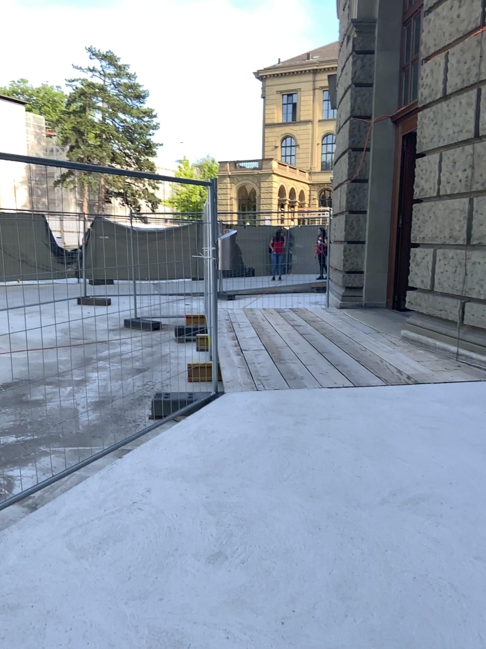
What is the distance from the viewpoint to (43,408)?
448 cm

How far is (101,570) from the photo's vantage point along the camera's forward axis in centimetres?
233

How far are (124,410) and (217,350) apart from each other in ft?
3.11

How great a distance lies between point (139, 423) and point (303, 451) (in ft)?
5.35

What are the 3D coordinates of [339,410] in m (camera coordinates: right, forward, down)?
(0.74, 4.08, 0.71)

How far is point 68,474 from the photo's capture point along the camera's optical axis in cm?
341

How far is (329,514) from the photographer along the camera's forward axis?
269 cm

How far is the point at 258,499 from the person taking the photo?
9.36 feet

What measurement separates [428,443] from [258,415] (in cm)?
122

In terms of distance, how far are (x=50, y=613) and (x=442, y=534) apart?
174cm

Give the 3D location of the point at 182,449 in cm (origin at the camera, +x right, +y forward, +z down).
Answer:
(-39, 350, 85)

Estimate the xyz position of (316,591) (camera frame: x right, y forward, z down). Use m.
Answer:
(0.30, 2.17, 1.10)

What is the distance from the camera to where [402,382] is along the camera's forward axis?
4.80m

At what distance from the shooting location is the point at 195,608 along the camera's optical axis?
2.09m

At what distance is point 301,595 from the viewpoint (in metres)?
2.14

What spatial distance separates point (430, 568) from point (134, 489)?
1.57 meters

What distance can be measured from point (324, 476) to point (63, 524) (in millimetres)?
1417

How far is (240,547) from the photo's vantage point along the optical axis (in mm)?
2459
